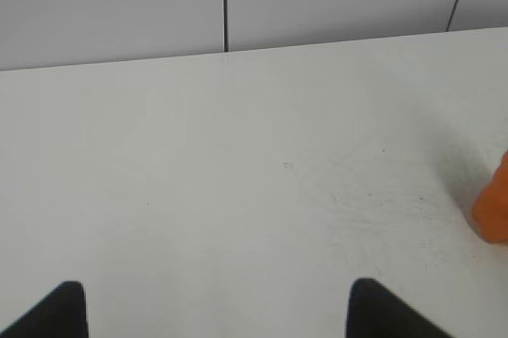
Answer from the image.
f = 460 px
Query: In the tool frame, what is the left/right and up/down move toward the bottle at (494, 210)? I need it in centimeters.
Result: right by 24.2 cm; down by 9.3 cm
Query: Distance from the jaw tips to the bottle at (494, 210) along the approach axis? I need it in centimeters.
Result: 26.9 cm
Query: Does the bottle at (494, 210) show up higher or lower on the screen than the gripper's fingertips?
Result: higher
